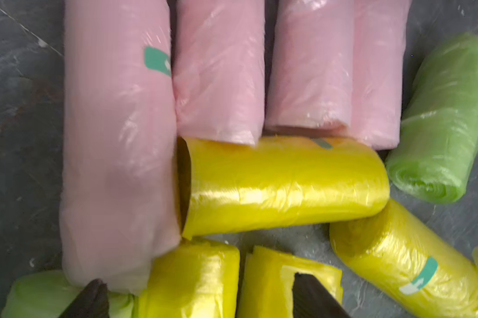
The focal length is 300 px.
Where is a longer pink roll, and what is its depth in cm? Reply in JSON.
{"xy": [310, 88], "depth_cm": 17.2}
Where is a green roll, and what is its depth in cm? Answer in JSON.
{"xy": [443, 121], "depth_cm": 21.8}
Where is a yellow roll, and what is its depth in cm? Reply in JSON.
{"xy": [284, 182], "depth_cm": 14.9}
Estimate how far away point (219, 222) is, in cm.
13.8
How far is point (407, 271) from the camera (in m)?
0.18
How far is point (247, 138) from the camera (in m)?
0.14
